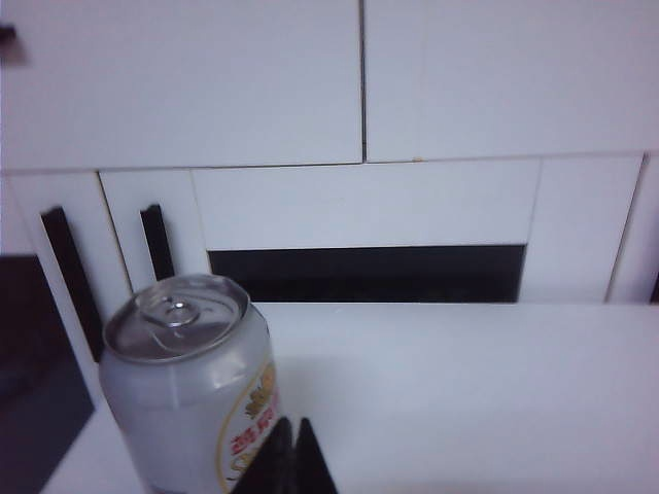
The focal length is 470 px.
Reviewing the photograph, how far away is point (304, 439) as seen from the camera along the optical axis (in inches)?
3.46

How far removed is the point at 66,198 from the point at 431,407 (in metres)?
0.308

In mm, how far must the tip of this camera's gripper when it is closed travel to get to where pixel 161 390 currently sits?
77

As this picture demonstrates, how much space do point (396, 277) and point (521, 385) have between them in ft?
0.425

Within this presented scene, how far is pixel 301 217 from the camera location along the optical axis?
14.40 inches

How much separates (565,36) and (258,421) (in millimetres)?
291

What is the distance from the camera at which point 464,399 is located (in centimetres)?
28.9

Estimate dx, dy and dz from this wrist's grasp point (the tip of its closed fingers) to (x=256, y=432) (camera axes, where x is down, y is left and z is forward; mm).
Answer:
(34, 21, 83)

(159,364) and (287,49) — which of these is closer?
(159,364)

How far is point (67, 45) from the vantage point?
12.20 inches

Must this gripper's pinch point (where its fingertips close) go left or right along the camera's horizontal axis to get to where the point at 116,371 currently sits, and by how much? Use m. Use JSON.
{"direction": "left", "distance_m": 0.065}

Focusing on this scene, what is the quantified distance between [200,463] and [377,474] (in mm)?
111

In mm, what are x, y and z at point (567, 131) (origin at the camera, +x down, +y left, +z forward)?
(-80, -162, 327)

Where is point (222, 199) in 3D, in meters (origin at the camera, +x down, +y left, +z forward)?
(-0.036, 0.087, 0.360)

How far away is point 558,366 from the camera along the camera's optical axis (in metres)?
0.312

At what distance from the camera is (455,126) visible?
0.327m

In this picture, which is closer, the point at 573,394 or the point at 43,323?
the point at 573,394

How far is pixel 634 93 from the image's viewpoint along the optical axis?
314mm

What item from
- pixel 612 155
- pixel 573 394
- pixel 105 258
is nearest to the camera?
pixel 573 394

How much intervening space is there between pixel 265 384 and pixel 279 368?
14.3 cm

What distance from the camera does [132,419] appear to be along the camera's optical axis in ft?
0.531

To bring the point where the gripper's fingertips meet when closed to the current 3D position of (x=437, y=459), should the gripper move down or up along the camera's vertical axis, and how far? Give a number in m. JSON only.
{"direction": "down", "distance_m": 0.077}

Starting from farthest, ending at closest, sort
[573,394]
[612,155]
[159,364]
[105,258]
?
1. [105,258]
2. [612,155]
3. [573,394]
4. [159,364]

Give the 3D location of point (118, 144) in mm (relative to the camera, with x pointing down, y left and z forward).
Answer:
(-73, 157, 341)

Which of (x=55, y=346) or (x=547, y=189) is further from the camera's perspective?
(x=55, y=346)

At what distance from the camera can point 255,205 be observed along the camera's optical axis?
362 mm

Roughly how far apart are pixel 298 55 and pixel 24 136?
0.685 ft
